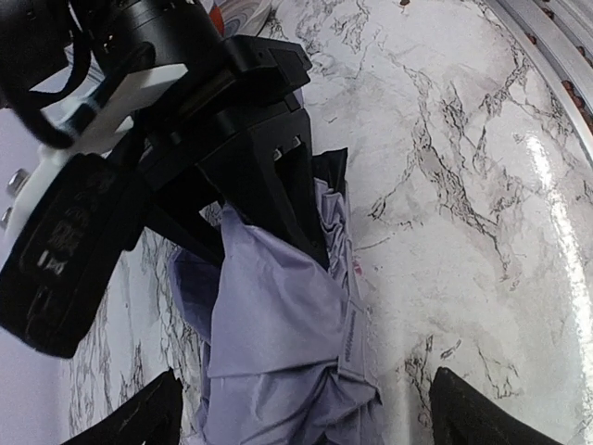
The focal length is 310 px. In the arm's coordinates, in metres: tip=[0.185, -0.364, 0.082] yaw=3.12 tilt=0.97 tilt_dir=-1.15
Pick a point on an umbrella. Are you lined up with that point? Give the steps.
Umbrella: pixel (279, 320)
Going straight down, the gripper lands at: (305, 391)
Gap right in the image ≈ -0.009 m
Gap up in the image ≈ 0.025 m
Image right, in the arm's axes = (cos(yaw), sin(yaw)) = (cos(3.12), sin(3.12)) = (-1.000, 0.022)
Image up, in the arm's axes = (-sin(yaw), cos(yaw)) = (-0.022, -1.000)
Move = gap right * image right + gap up * image up = -0.009 * (-1.000, 0.022) + 0.025 * (-0.022, -1.000) = (0.008, -0.025) m
Target = tip + move = (0.185, -0.364) + (0.008, -0.025) = (0.193, -0.389) m
Distance to move = sqrt(0.008^2 + (-0.025)^2) = 0.026 m
Lined up (within 0.02 m)? 0.026 >= 0.02, so no
